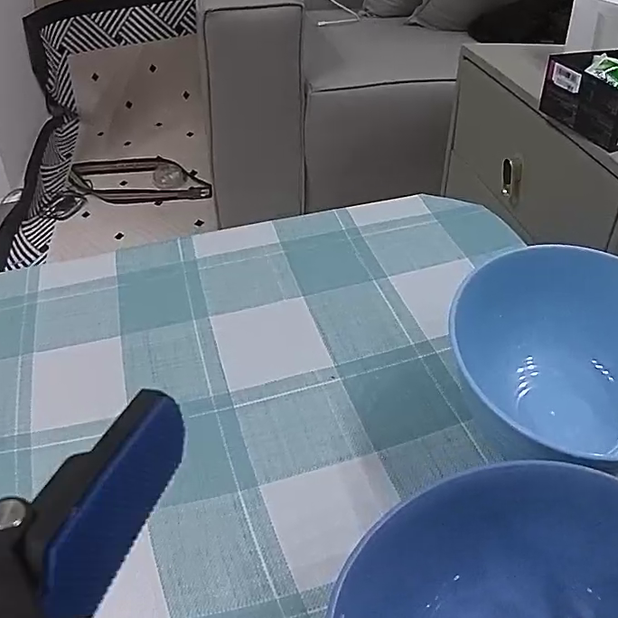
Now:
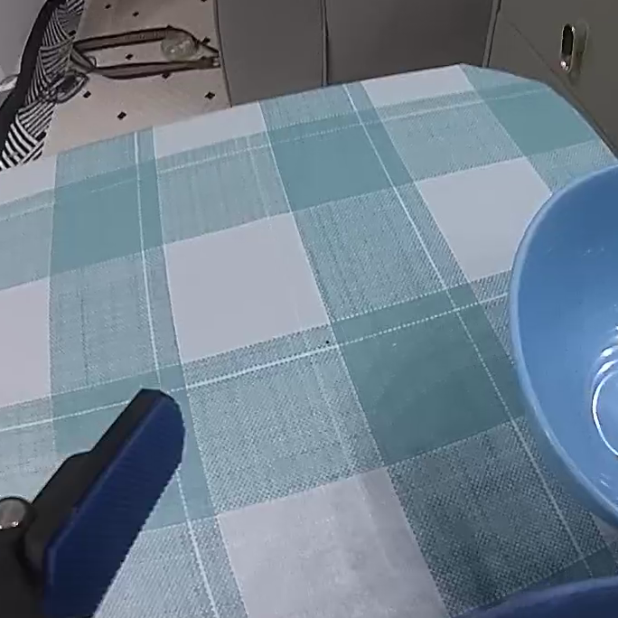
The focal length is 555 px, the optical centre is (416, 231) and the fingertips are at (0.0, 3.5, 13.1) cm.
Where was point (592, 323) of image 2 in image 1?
[513, 354]
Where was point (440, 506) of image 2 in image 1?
[415, 476]
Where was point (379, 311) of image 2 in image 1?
[367, 358]
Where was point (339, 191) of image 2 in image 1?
[335, 283]
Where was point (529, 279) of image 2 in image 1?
[461, 315]
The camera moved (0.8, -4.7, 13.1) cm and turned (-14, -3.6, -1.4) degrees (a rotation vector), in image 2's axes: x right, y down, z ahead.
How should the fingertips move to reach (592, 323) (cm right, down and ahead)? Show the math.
Match in image 1: (513, 354)
Lens distortion: small
Without the rotation = (513, 354) rotated by (14, 3.6, 1.4) degrees = (545, 220)
Shift in y = 220 - 323 = -103 px
Pixels from centre = 220 - 231 = -11 px
Depth = (focal length * move down - pixels from centre * move ahead) / shift = (555 * (-4.7) - (-11) * 13.1) / (-103) = (-2608.5 - (-144.1)) / (-103) = -2464.4 / (-103) = 23.9 cm
Right of the camera: about 8.0 cm
Down from the camera: about 4.2 cm
From the fingertips = (right, down, depth) - fingertips = (8.0, 4.2, 23.9) - (0.0, 3.5, 13.1) = (8.0, 0.7, 10.8) cm
Between the fingers? no
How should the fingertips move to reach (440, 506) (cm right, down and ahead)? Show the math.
Match in image 1: (415, 476)
Lens distortion: large, but it has little effect on this depth
Without the rotation = (415, 476) rotated by (14, 3.6, 1.4) degrees = (445, 328)
Shift in y = 328 - 506 = -178 px
Pixels from centre = 328 - 231 = 97 px
Depth = (focal length * move down - pixels from centre * move ahead) / shift = (555 * (-4.7) - 97 * 13.1) / (-178) = (-2608.5 - 1270.7) / (-178) = -3879.2 / (-178) = 21.8 cm
Right of the camera: about 1.1 cm
Down from the camera: about 11.8 cm
From the fingertips = (right, down, depth) - fingertips = (1.1, 11.8, 21.8) - (0.0, 3.5, 13.1) = (1.1, 8.3, 8.7) cm
Between the fingers? no
